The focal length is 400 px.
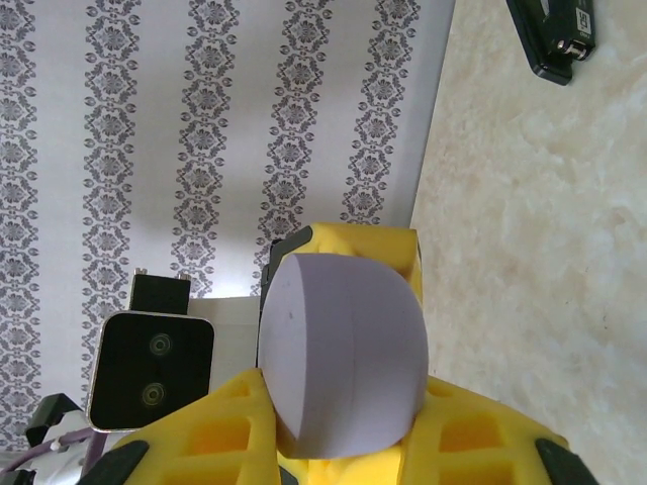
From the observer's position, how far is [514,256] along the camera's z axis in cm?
36.9

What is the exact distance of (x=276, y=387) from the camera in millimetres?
77

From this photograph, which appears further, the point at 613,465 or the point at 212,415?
the point at 613,465

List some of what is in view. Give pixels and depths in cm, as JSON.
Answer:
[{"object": "case", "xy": [344, 354], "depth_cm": 6.8}]

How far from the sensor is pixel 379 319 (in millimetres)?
73

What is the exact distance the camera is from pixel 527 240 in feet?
1.156

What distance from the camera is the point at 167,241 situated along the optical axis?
0.641m

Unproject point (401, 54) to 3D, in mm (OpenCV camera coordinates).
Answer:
(122, -301, 618)

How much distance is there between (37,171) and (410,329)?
0.691 metres

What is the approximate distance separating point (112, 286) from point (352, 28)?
0.557m

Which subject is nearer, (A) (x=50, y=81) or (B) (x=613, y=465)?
(B) (x=613, y=465)

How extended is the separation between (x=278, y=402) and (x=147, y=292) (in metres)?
0.109

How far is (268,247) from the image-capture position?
2.182ft

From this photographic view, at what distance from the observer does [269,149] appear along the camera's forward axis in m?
0.628

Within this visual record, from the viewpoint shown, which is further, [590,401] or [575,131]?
[575,131]

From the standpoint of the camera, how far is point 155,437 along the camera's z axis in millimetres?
64

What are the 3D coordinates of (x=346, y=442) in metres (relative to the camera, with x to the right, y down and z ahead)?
(0.004, 0.035, 0.071)

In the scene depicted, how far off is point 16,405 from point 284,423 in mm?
838
